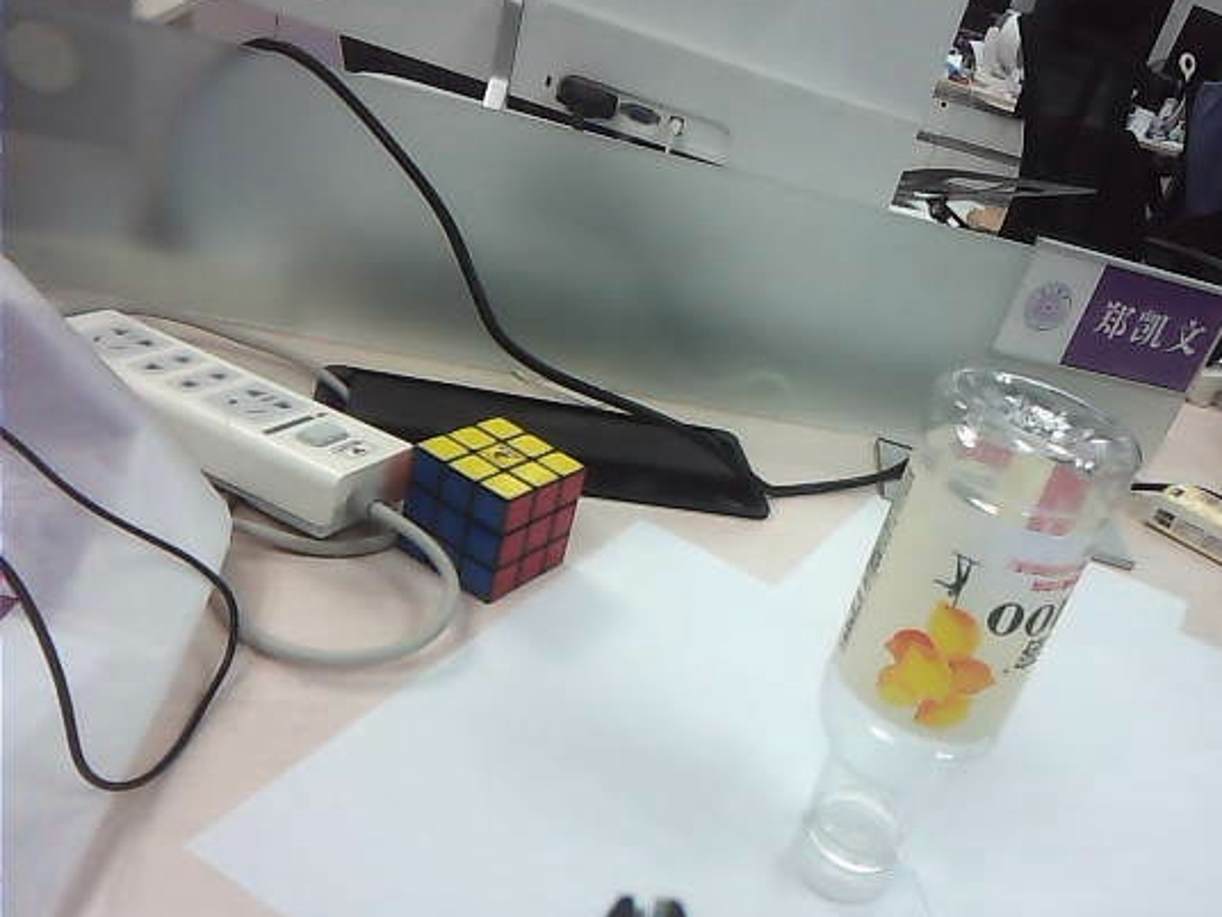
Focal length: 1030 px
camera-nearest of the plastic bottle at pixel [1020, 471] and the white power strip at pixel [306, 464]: the plastic bottle
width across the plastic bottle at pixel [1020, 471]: 0.059 metres
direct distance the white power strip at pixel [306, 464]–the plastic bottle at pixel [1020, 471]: 0.315 metres
